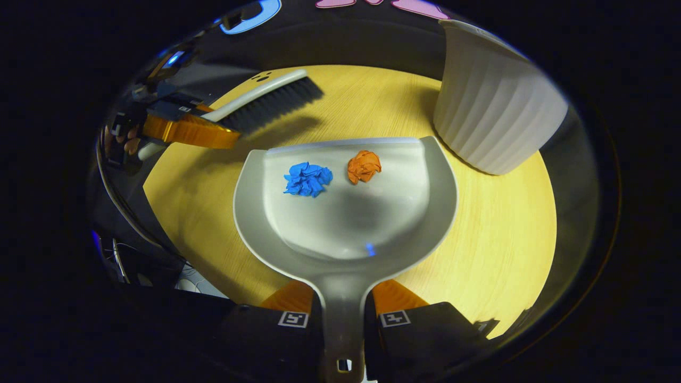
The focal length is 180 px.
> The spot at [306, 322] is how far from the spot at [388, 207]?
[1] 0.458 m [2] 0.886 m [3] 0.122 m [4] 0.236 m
[3]
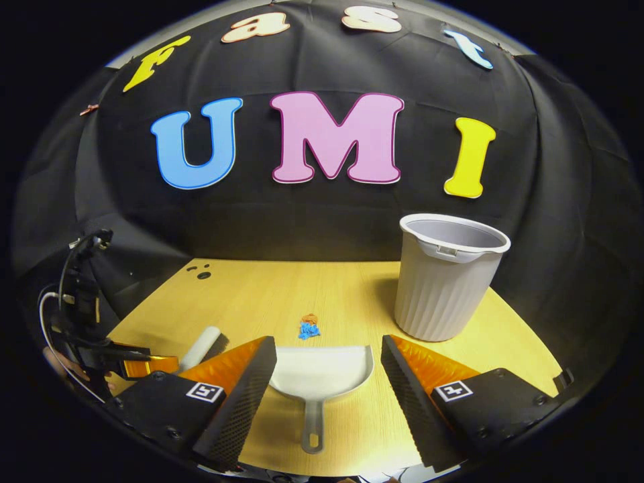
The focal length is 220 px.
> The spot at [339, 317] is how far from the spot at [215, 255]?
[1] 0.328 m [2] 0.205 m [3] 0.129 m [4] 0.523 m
[4]
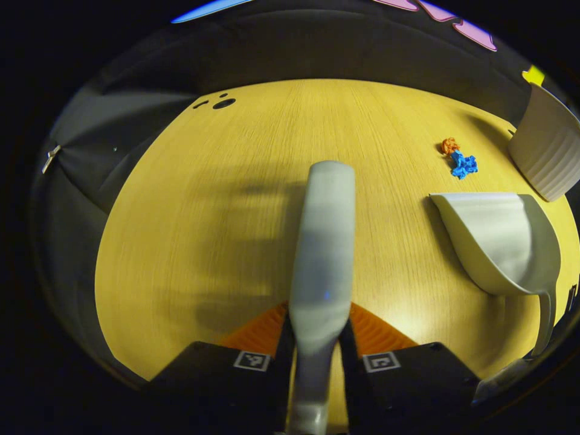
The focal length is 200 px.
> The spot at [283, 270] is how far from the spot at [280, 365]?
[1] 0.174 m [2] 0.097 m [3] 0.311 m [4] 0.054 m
[2]
